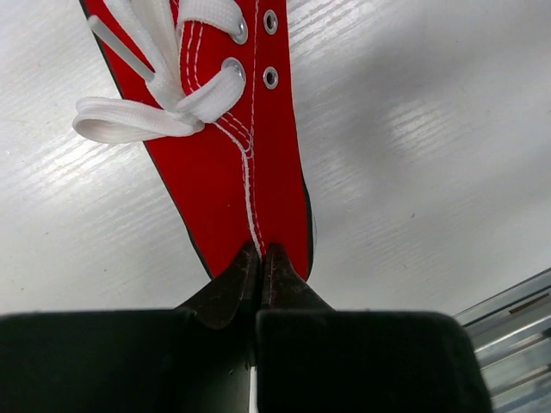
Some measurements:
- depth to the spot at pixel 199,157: 15 centimeters.
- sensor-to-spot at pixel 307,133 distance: 17 centimeters.
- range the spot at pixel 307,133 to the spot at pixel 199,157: 6 centimeters.
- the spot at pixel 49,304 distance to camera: 19 centimeters.
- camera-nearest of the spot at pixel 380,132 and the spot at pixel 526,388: The spot at pixel 380,132.
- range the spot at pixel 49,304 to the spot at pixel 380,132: 21 centimeters.
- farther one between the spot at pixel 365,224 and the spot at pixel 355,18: The spot at pixel 365,224.
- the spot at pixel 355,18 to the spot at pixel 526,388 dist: 27 centimeters.
